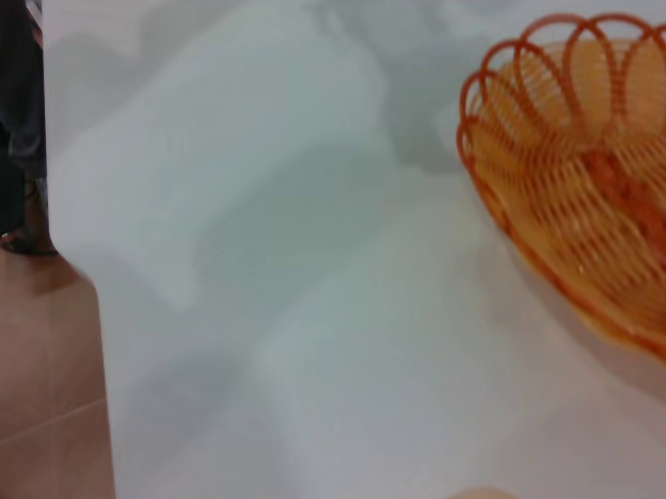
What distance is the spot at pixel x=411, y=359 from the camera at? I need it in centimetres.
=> About 28.7 cm.
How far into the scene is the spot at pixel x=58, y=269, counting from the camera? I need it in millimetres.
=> About 1420 mm.
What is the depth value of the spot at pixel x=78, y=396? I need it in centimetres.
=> Around 121.2 cm.
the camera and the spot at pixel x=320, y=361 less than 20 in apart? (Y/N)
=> Y
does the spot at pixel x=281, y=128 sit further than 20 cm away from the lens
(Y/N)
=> Y
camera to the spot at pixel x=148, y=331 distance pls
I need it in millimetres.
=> Estimated at 323 mm.
